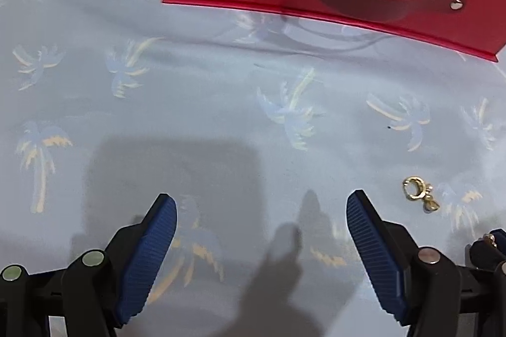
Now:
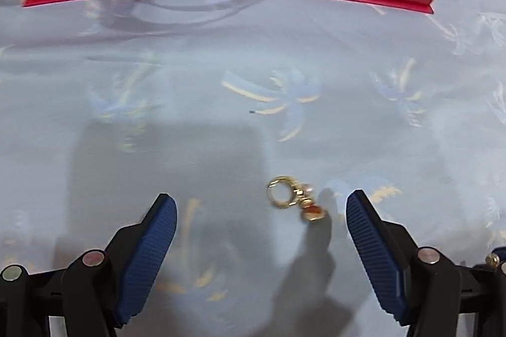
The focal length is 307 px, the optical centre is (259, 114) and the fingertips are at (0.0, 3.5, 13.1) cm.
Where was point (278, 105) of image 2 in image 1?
[405, 124]
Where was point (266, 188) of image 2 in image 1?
[402, 185]
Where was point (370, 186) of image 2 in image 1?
[464, 190]
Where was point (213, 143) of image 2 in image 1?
[363, 148]
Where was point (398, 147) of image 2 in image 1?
[479, 163]
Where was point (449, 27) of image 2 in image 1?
out of view
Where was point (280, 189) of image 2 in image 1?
[411, 186]
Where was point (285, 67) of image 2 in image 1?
[408, 95]
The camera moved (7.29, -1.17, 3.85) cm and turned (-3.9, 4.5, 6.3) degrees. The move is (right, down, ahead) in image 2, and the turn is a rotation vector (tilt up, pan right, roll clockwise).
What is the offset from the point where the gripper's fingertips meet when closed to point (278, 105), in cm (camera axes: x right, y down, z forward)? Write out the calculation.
In image 1: (405, 124)
Lens distortion: too large to triangulate
Depth ≈ 15.8 cm
Right of the camera = (x - centre x) · depth / focal length = (278 - 259) · 15.8 / 307 = 1.0 cm
Down from the camera = (y - centre y) · depth / focal length = (105 - 114) · 15.8 / 307 = -0.5 cm
From the fingertips = (right, down, depth) - fingertips = (1.0, -0.5, 15.8) - (0.0, 3.5, 13.1) = (1.0, -4.0, 2.7) cm
Between the fingers? no
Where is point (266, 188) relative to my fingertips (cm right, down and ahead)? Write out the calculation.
In image 1: (402, 185)
Lens distortion: too large to triangulate
Depth ≈ 13.7 cm
Right of the camera = (x - centre x) · depth / focal length = (266 - 259) · 13.7 / 307 = 0.3 cm
Down from the camera = (y - centre y) · depth / focal length = (188 - 114) · 13.7 / 307 = 3.3 cm
From the fingertips = (right, down, depth) - fingertips = (0.3, 3.3, 13.7) - (0.0, 3.5, 13.1) = (0.3, -0.2, 0.6) cm
Between the fingers? maybe
